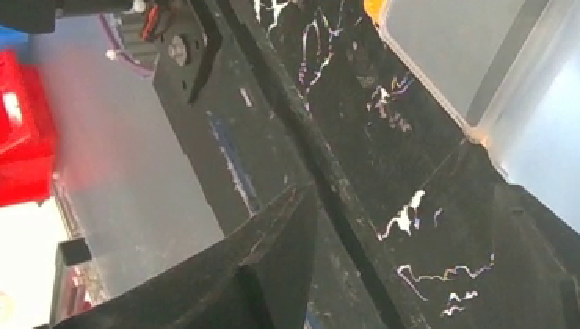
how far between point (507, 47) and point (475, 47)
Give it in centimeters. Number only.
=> 1.4
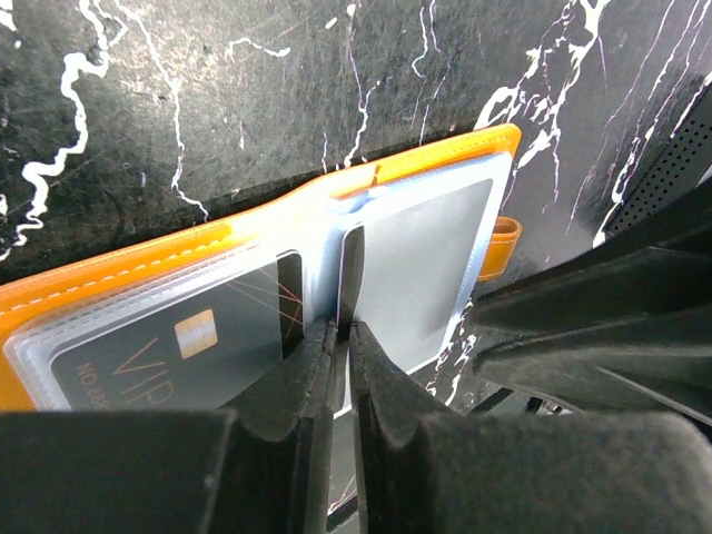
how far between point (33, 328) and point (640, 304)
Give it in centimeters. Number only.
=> 17.7
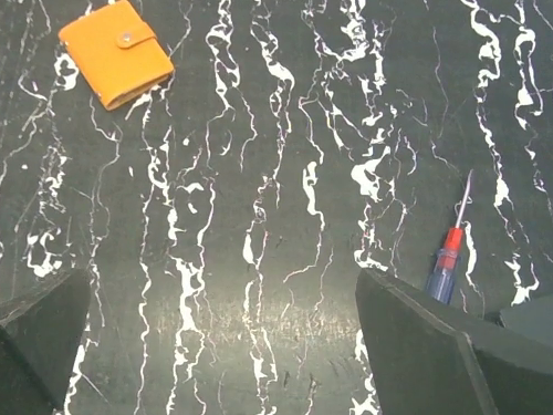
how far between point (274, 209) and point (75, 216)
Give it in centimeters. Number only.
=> 18.2
